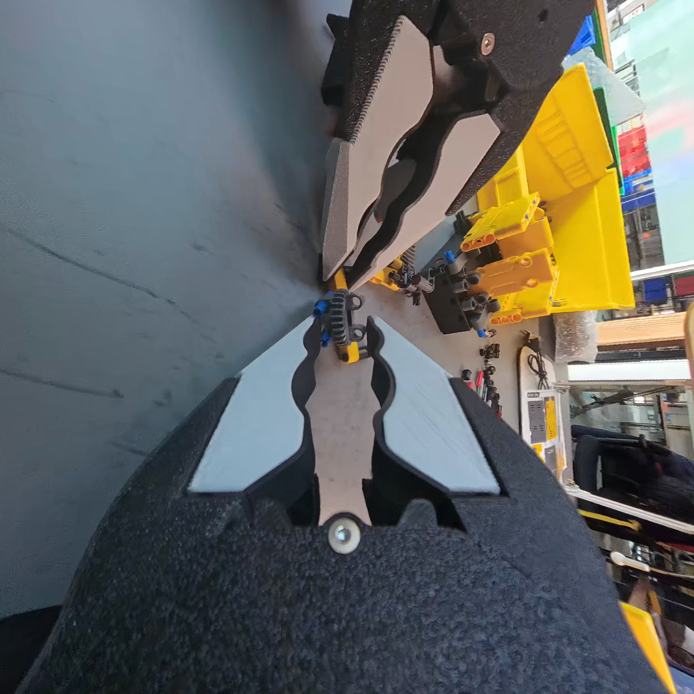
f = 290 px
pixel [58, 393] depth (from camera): 8.8 cm
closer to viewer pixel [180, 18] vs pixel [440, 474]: pixel [440, 474]
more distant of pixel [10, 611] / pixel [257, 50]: pixel [257, 50]
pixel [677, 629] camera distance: 165.7 cm
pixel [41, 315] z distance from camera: 8.7 cm
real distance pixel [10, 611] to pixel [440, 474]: 11.8 cm
